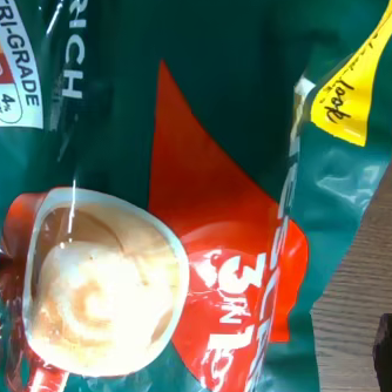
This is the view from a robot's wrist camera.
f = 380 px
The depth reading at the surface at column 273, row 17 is 10 cm.
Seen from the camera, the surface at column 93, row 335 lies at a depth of 10 cm.
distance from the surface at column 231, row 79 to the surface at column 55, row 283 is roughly 7 cm
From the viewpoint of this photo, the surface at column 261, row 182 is 10 cm away.
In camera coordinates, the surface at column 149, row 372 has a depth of 11 cm.
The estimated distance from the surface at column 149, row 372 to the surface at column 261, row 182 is 6 cm.
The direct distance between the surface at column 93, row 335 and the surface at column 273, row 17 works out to 10 cm.
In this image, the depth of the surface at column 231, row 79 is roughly 10 cm.
